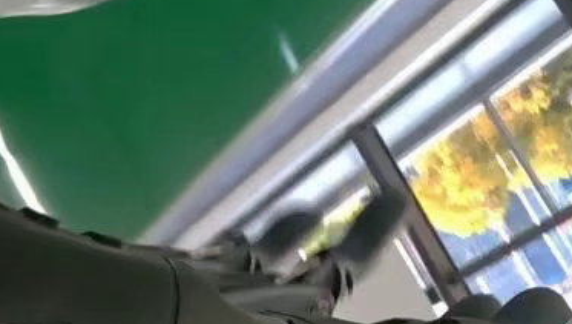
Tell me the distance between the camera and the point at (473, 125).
Somewhere near 3.53 metres.
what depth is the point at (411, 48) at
About 3.20 metres from the camera.
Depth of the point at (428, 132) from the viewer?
The camera is 3.70 metres from the point at (428, 132).
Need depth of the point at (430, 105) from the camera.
3.67 metres.
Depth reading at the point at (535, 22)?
I'd say 3.23 metres.
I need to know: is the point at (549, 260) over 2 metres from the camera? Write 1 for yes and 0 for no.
1
